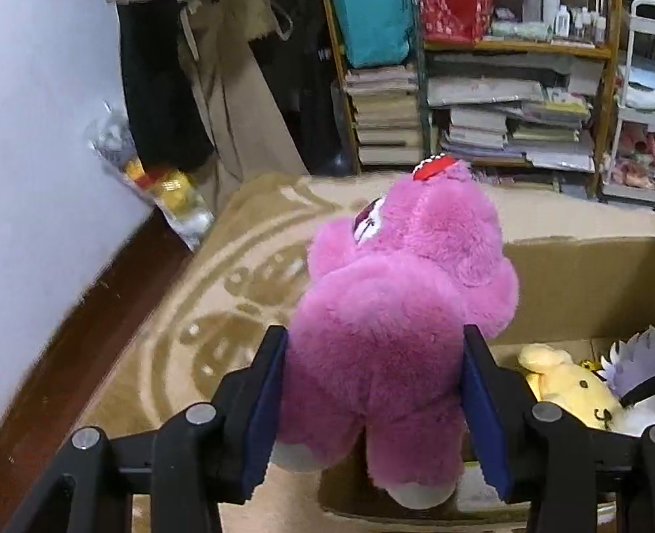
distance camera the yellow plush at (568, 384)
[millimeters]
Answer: Approximately 193 mm.
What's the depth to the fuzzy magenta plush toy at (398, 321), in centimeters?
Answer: Approximately 10 cm.
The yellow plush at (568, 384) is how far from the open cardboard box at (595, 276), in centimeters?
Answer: Approximately 7 cm.
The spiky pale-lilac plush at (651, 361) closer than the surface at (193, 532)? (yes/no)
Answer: No.
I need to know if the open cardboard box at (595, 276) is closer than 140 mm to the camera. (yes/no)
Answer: No.
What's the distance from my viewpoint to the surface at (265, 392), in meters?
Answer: Approximately 0.09 m.
